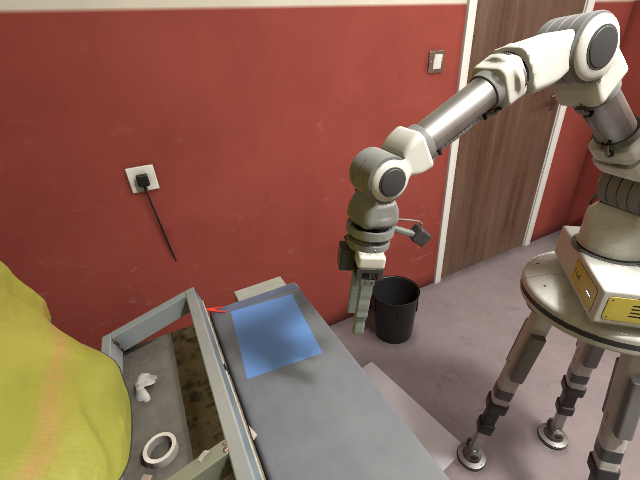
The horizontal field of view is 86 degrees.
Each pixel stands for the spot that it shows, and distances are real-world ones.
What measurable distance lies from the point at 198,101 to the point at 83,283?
0.745 metres

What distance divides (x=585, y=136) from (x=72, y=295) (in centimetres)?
295.8

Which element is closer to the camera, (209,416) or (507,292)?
(209,416)

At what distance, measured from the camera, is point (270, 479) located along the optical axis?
0.511 metres

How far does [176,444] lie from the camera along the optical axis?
0.554 meters

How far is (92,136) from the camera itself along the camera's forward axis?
103.0 centimetres

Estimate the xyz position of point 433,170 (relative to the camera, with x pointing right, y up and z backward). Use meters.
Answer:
(0.580, 0.355, -1.741)

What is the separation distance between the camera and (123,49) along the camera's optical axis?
0.980 metres

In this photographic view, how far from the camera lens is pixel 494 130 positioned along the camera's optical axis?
6.006 feet

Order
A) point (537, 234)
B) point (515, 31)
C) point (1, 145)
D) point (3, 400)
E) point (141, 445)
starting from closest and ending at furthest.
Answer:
1. point (3, 400)
2. point (141, 445)
3. point (1, 145)
4. point (515, 31)
5. point (537, 234)

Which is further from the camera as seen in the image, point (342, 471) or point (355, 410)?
point (355, 410)

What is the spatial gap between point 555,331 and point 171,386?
1831 millimetres

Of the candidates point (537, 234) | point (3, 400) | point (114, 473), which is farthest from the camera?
point (537, 234)

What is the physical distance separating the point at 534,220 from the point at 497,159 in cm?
71.2

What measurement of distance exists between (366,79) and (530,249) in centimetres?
180.7

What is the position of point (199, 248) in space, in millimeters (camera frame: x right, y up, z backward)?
(-471, -33, -1333)

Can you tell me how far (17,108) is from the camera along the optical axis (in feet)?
3.044

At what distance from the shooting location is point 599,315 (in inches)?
25.67

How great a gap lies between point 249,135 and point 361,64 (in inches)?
20.67

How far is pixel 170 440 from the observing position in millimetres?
568

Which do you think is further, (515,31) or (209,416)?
(515,31)

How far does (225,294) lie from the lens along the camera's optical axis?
1473 millimetres

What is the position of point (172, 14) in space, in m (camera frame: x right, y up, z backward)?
(-0.432, 0.661, -0.999)
